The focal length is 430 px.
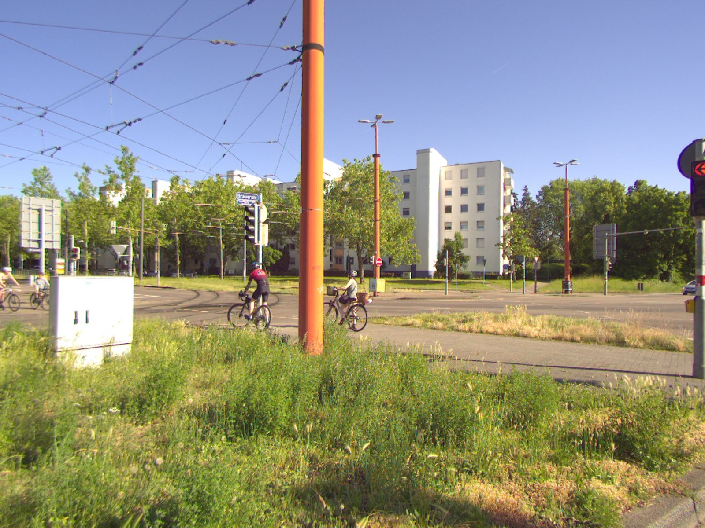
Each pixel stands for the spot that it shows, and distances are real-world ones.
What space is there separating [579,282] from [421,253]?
24.3m

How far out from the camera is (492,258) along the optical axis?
232 ft

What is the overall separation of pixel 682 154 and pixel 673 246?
2679 inches

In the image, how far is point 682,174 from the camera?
7.07 m

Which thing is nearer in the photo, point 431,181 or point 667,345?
point 667,345

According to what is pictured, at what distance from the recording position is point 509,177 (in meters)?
74.6

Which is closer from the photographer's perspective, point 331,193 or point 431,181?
point 331,193

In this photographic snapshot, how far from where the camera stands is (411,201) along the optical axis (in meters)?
76.7

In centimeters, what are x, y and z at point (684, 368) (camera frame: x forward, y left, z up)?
(709, -526, -159)

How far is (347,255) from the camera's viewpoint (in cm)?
7823

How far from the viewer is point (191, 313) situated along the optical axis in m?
16.1

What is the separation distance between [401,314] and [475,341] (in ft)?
15.7

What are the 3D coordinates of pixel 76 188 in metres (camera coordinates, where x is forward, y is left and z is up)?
(48.87, 31.86, 8.35)

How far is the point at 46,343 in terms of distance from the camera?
20.3 feet

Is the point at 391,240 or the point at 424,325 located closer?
the point at 424,325

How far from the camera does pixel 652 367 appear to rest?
7217 millimetres

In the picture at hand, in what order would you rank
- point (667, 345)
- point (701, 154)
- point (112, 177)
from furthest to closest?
point (112, 177)
point (667, 345)
point (701, 154)

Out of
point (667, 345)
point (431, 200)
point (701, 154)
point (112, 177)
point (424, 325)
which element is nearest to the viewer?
point (701, 154)

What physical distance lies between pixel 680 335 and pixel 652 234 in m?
58.6

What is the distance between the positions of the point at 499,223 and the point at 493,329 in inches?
2548

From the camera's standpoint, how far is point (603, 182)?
77.4m

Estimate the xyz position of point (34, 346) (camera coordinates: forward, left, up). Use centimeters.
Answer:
(620, 469, -117)

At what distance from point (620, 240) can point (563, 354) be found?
6224 cm
